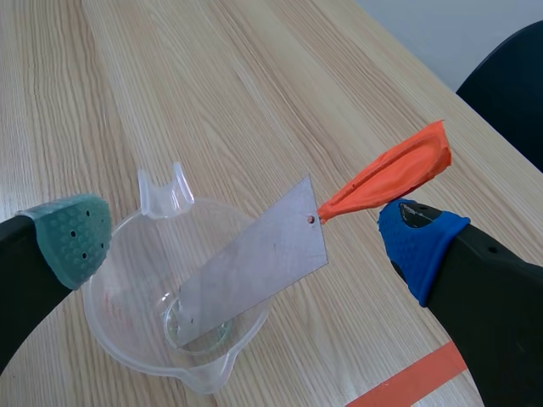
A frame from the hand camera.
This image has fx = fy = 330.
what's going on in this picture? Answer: a flat grey piece with a bright orange floppy end is resting in a clear plastic bowl on a table, with two gripper fingers on either side.
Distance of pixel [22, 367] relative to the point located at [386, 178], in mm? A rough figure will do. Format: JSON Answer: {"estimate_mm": 250}
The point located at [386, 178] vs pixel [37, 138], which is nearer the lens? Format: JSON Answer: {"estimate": "point located at [386, 178]"}
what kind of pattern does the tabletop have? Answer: light wood grain
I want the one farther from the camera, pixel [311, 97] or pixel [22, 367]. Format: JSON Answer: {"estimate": "pixel [311, 97]"}
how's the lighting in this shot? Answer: it's fairly bright and even, with only soft shadows.
